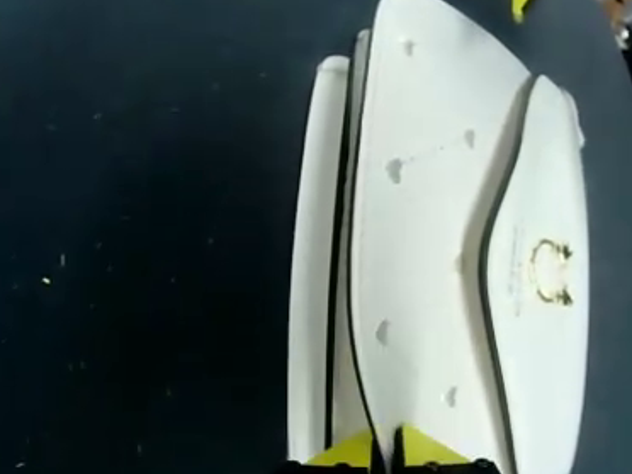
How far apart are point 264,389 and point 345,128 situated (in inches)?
4.46

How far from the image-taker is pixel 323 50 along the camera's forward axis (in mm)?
162

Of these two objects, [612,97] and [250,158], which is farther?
[612,97]

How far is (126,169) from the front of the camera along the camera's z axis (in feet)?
0.404

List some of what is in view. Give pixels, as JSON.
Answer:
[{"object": "white bag", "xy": [420, 209]}]

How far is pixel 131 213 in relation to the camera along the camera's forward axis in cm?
12.1

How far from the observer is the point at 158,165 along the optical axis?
0.419ft

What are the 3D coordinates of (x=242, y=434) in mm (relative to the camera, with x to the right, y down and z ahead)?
(-30, 71, 118)

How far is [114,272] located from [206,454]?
0.073m

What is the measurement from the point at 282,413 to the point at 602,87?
0.438 metres

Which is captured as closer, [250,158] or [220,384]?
[220,384]

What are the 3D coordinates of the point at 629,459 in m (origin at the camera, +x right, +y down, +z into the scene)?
(0.308, 0.218, 0.205)

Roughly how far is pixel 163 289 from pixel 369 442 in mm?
85

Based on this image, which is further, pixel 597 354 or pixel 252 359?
pixel 597 354

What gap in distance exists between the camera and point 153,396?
0.111 metres

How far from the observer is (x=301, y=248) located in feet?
0.456

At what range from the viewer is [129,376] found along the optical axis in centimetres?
11.0

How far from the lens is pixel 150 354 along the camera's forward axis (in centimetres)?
11.4
